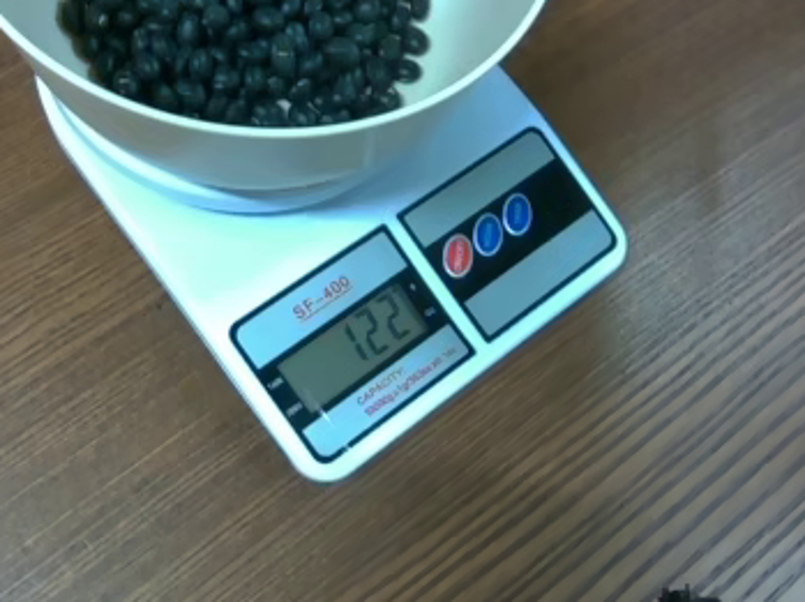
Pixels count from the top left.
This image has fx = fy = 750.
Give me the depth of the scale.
25.7 centimetres
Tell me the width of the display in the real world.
2.0 centimetres
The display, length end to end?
5.1 centimetres
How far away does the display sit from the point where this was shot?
25.6 centimetres
